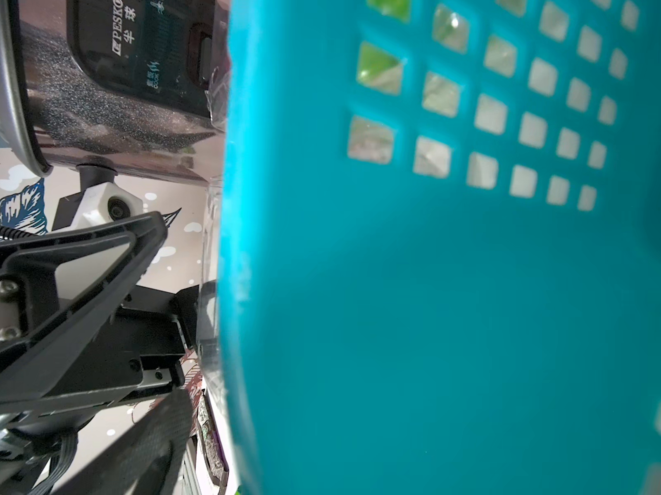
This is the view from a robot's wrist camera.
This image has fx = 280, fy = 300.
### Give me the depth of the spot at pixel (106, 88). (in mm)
About 171 millimeters.

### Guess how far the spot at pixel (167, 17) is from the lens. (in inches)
About 6.8 inches.

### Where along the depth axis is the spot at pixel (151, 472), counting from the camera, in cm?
About 7.9 centimeters.

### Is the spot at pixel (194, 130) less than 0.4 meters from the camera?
Yes.

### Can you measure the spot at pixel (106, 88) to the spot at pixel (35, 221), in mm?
About 320 millimeters.

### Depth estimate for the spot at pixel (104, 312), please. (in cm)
About 11.6 centimeters.

